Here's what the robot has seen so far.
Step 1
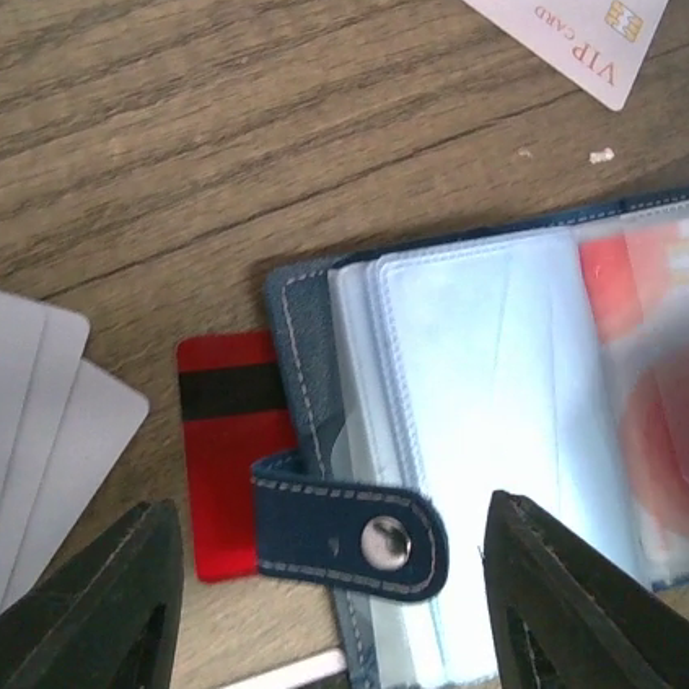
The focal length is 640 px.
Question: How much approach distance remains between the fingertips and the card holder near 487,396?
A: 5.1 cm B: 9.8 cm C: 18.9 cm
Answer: A

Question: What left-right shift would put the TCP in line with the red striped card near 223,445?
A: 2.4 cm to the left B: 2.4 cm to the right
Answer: A

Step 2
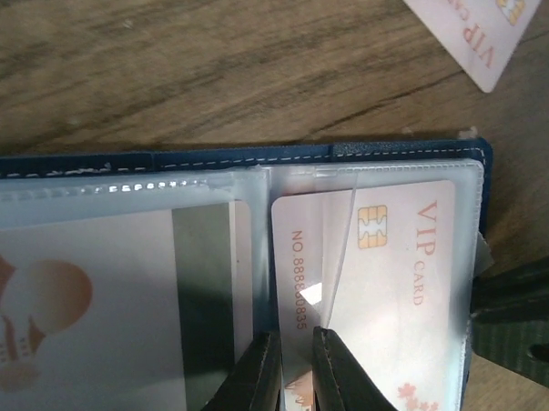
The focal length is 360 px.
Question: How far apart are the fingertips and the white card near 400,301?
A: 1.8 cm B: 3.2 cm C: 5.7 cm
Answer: B

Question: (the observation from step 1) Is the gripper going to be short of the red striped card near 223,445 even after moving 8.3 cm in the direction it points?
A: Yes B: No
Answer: B

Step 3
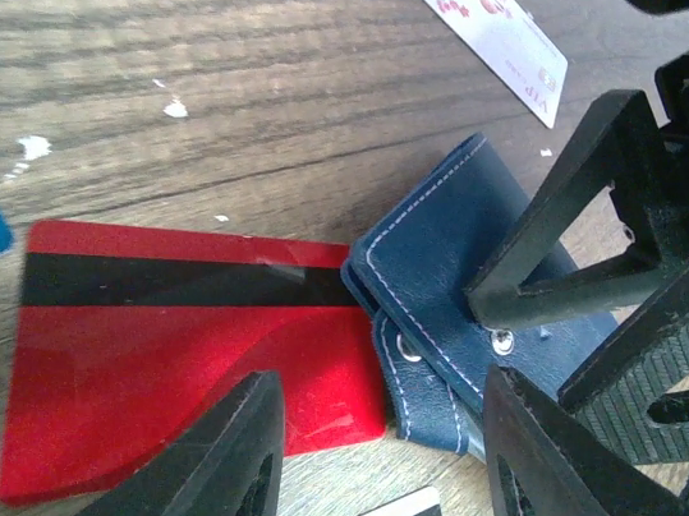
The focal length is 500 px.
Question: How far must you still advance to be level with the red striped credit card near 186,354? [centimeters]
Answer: 1.8 cm

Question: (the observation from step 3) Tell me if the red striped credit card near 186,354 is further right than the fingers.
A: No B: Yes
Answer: A

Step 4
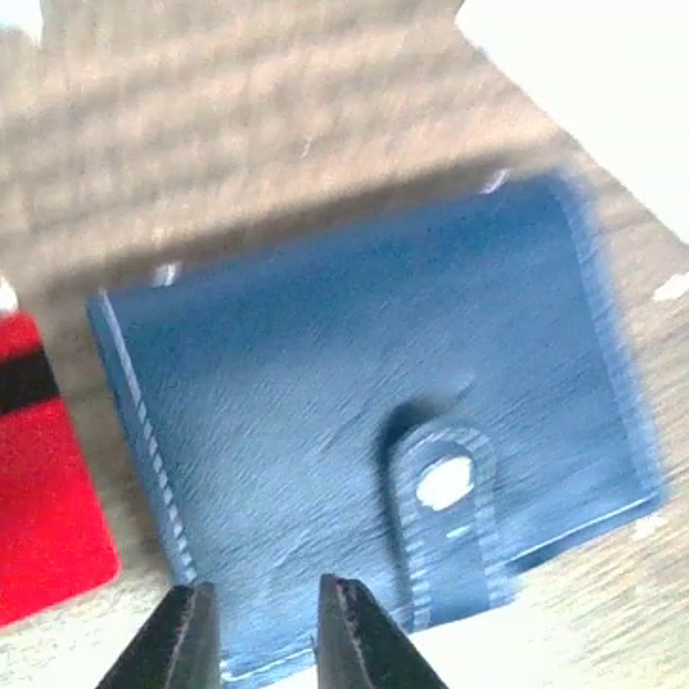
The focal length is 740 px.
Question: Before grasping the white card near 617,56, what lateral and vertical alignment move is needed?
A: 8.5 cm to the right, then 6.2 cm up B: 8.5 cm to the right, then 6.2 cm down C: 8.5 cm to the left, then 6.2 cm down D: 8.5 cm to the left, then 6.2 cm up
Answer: A

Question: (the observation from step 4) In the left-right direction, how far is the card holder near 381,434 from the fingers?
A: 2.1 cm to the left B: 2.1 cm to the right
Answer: B

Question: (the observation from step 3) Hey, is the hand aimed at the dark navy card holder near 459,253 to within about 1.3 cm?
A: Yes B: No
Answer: B

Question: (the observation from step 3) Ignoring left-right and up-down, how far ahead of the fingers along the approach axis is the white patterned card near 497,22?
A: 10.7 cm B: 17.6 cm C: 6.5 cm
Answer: B

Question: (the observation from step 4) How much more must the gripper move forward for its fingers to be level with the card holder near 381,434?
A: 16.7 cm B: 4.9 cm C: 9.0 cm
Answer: B

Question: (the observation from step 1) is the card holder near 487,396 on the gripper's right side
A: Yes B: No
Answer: A

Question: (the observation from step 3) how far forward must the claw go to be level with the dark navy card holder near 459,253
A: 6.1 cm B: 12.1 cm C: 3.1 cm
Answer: A

